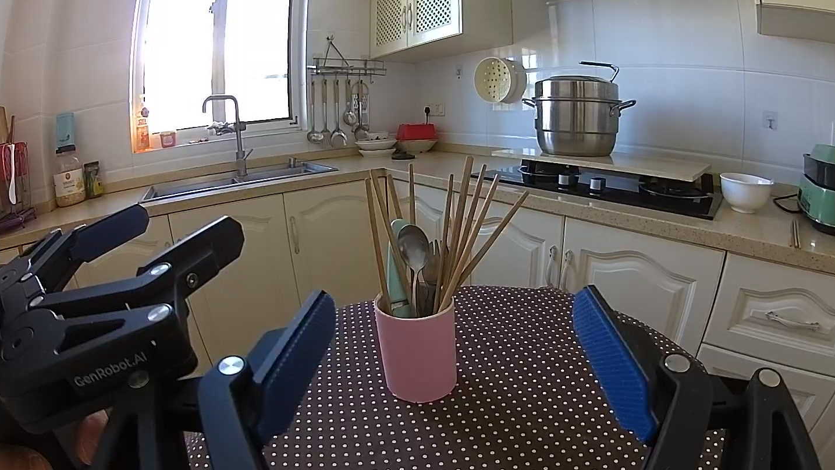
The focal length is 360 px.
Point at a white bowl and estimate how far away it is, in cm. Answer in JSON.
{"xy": [415, 145], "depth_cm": 190.4}
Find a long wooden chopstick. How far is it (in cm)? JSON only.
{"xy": [398, 261], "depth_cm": 37.2}
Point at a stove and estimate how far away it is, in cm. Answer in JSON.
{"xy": [686, 198], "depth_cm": 81.3}
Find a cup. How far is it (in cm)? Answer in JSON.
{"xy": [418, 347], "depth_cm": 32.0}
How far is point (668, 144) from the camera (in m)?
1.114
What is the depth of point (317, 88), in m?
1.721
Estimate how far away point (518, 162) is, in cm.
147.2
